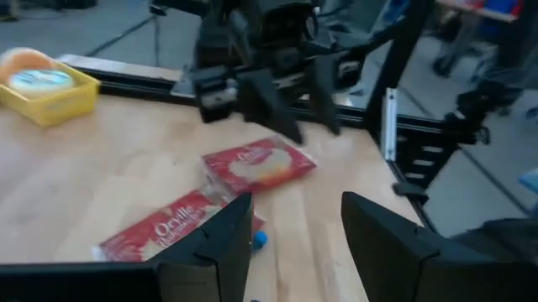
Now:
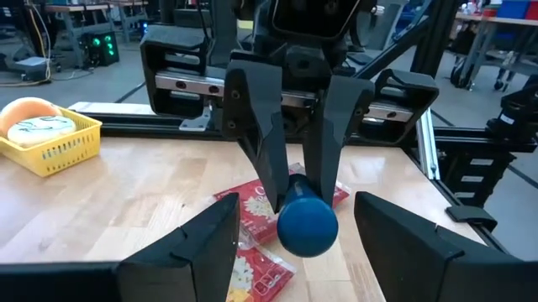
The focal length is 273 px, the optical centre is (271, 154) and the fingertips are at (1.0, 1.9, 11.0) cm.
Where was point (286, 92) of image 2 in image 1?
[279, 80]
